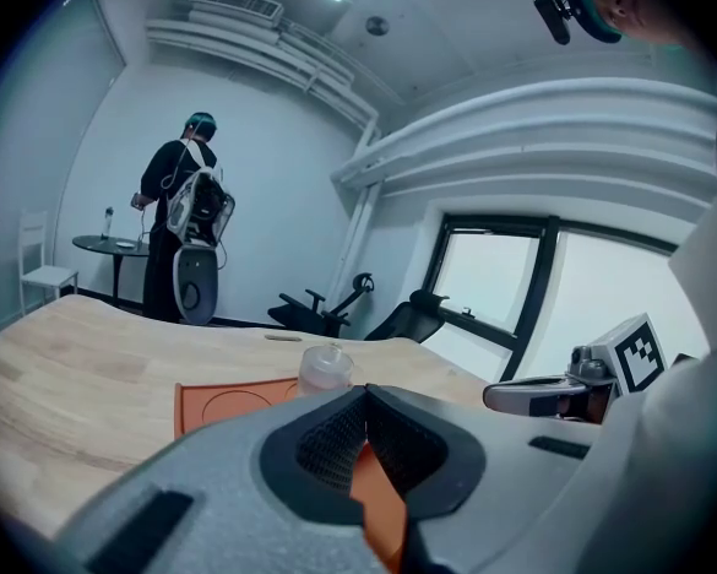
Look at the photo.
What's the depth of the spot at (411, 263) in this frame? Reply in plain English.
Somewhere near 4.9 ft.
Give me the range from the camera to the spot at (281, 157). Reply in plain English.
It's 5.4 ft away.
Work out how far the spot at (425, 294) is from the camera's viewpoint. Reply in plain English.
4.2 ft, roughly.
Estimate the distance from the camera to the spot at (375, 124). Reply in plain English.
The depth is 5.3 ft.
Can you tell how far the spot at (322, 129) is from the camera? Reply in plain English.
Estimated at 5.9 ft.
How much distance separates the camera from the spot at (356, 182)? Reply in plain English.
Estimated at 6.3 ft.
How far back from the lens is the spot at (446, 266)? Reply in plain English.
Roughly 5.1 ft.
